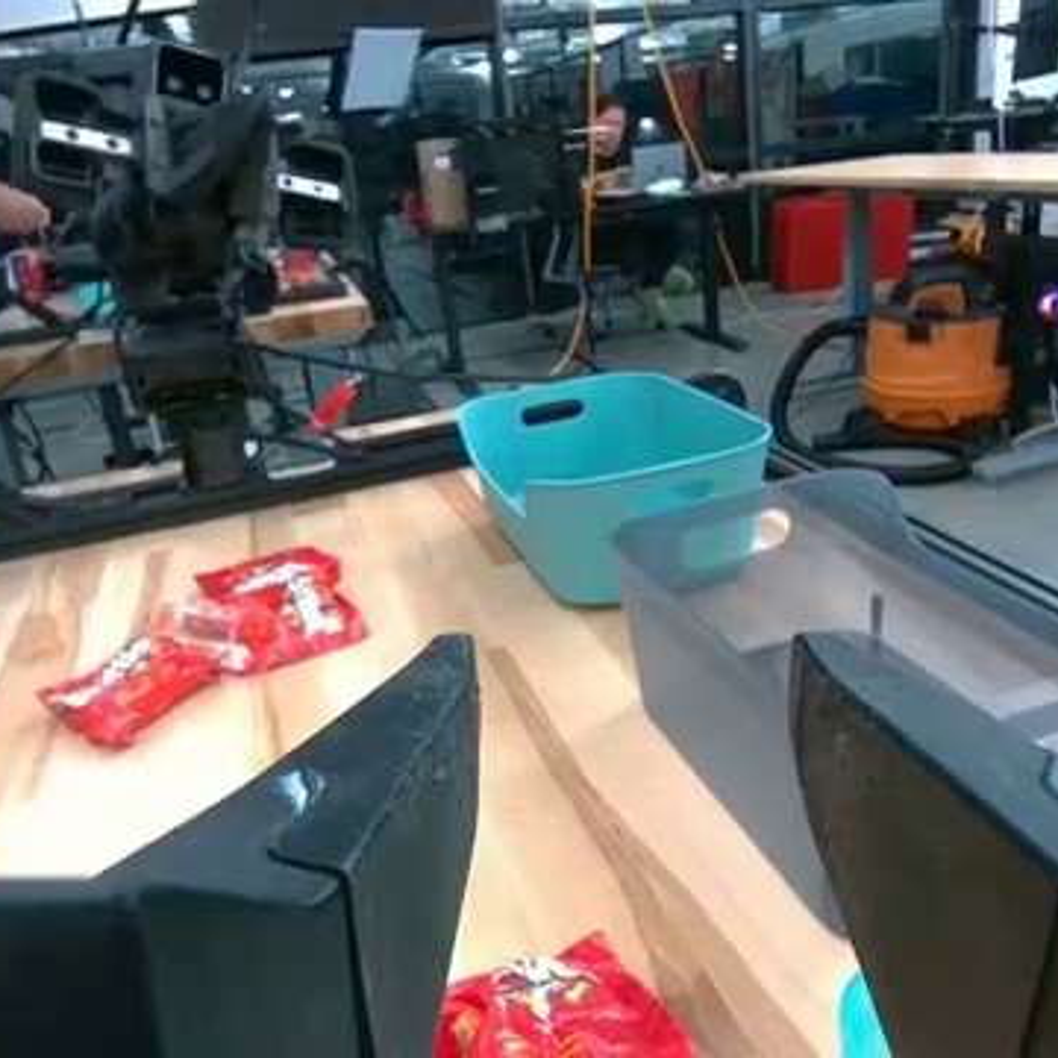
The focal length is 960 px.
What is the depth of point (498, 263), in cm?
392.8
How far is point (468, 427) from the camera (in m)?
0.627
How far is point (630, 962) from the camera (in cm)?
29.8
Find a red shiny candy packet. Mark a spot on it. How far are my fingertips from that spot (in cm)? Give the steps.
Where the fingertips would meet: pixel (660, 689), depth ≈ 10.9 cm
Red shiny candy packet: pixel (157, 671), depth ≈ 47.3 cm
Forward = object depth - fingertip depth = 47.3 - 10.9 = 36.4 cm
Right of the fingertips ≈ -21.3 cm
Down from the fingertips ≈ 5.4 cm
Straight-line distance = √(forward² + right² + down²) = √(36.4² + (-21.3)² + 5.4²) = 42.5 cm
